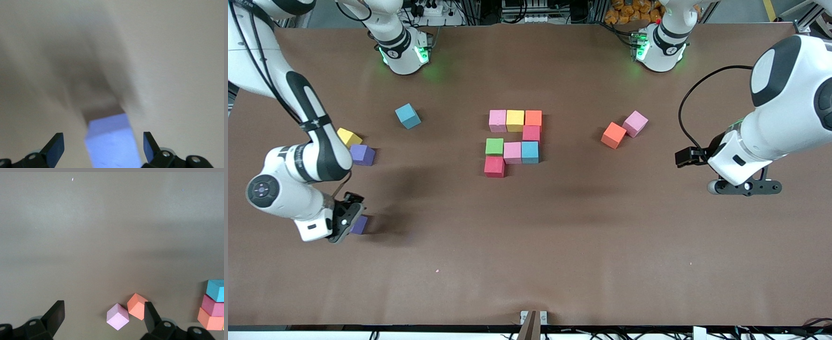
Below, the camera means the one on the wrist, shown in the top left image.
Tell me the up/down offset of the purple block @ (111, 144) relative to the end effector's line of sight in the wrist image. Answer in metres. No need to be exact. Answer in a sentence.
Moving 0.01 meters down aligns it.
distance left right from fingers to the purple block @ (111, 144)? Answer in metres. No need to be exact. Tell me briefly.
0.01 meters right, approximately.
